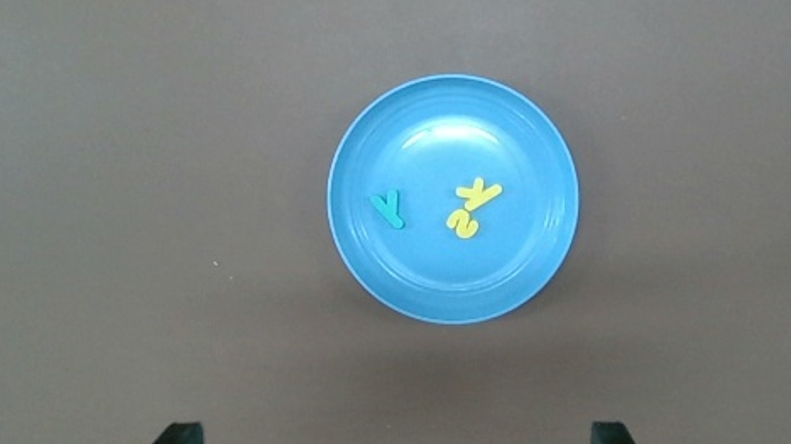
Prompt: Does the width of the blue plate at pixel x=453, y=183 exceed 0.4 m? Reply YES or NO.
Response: NO

